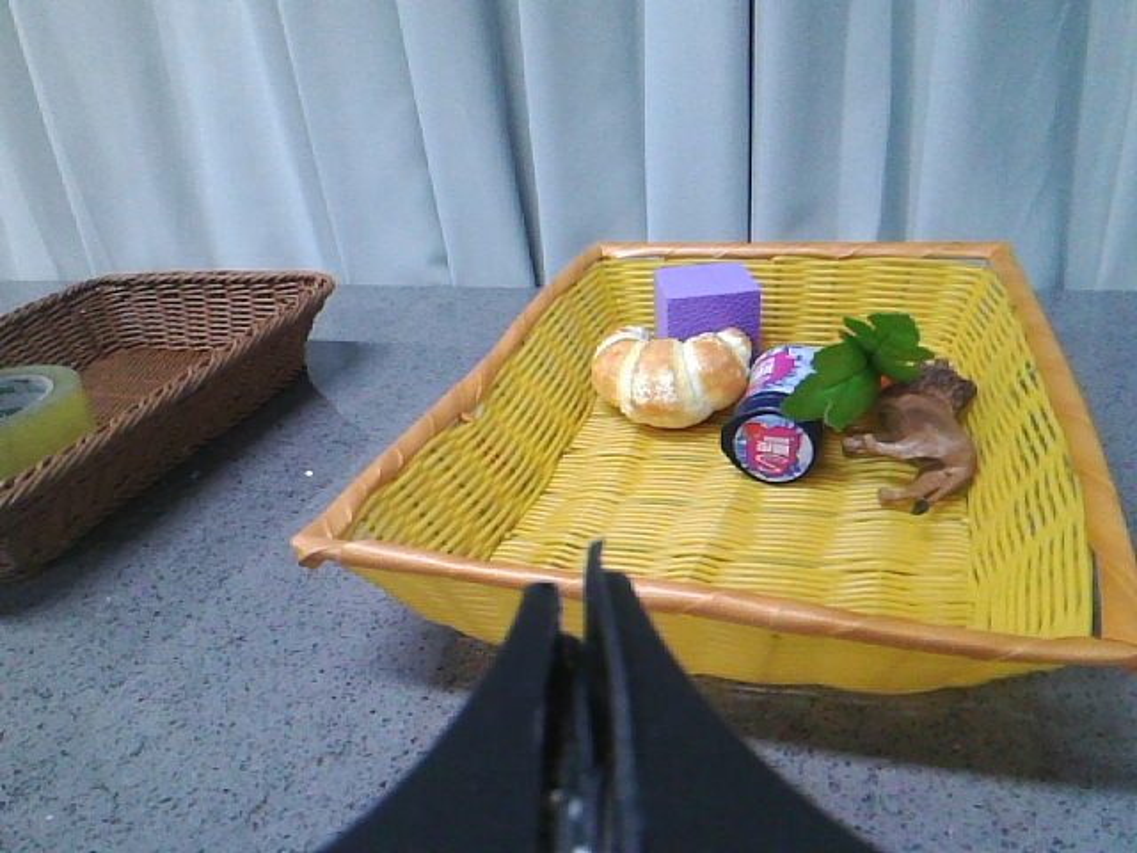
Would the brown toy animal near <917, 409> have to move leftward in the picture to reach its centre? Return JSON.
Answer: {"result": "yes"}
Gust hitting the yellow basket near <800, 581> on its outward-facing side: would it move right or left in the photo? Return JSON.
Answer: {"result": "left"}
